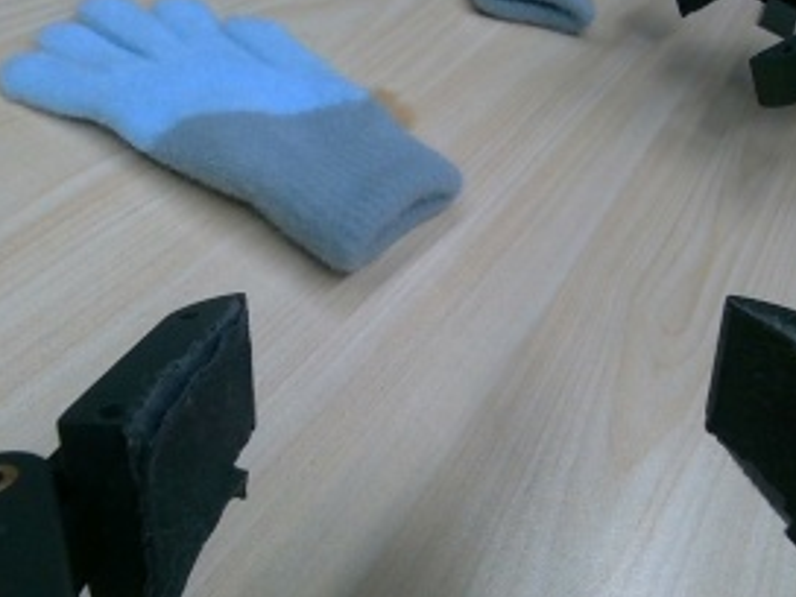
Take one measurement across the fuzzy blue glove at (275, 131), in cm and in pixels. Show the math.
Real span ≈ 13.1 cm
Opposite edges: (71, 23), (431, 213)
Apparent span = sqrt((431 - 71)^2 + (213 - 23)^2) = 407 px
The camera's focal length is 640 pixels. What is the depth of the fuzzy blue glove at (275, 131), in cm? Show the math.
Distance from the camera = focal length * real span / apparent span = 640 * 13.1 / 407 = 20.6 cm
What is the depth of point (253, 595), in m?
0.121
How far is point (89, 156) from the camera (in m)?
0.177
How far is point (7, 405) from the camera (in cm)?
13.1
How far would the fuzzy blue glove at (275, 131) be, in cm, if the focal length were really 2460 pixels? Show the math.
Distance from the camera = focal length * real span / apparent span = 2460 * 13.1 / 407 = 79.2 cm
